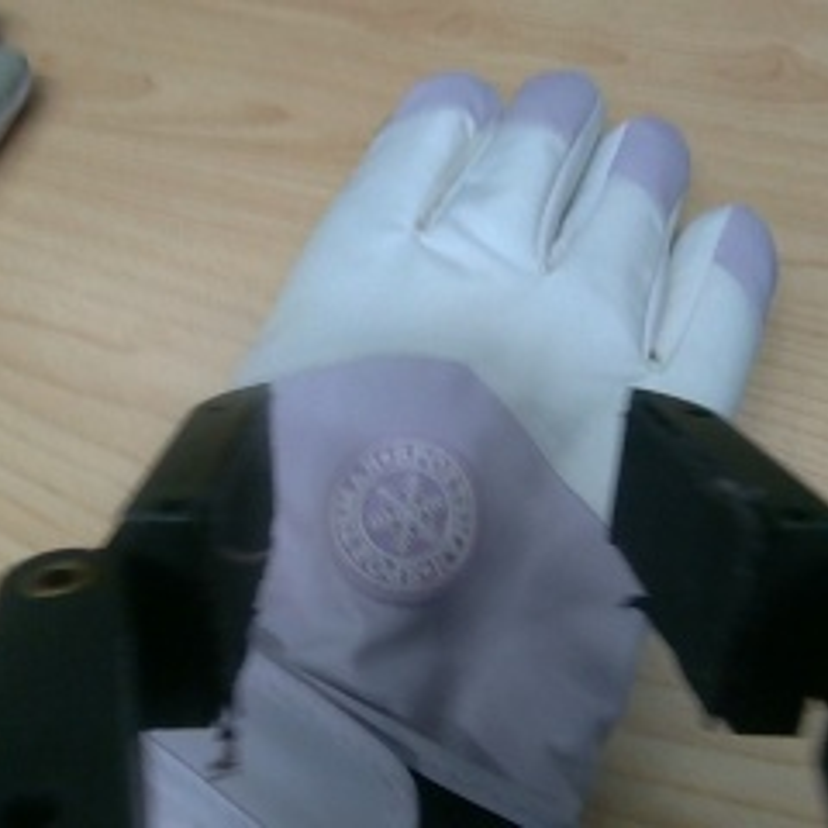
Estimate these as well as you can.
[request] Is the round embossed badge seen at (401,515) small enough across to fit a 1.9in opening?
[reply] Yes.
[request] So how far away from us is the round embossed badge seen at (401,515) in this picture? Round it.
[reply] Maybe 0.13m.
